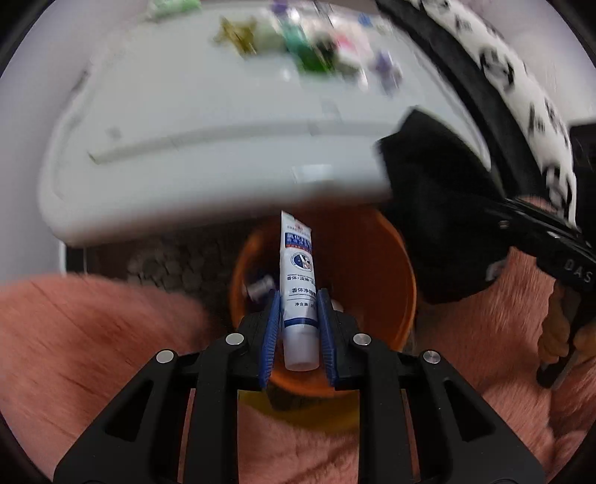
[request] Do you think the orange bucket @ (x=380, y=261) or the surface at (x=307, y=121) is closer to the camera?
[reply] surface at (x=307, y=121)
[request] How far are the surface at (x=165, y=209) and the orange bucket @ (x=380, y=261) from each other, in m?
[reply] 0.287
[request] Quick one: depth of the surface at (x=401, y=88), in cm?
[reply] 25.7
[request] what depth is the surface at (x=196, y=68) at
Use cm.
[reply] 17.8
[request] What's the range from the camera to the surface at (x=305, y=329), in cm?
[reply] 10.4
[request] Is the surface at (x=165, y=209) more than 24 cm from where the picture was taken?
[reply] no
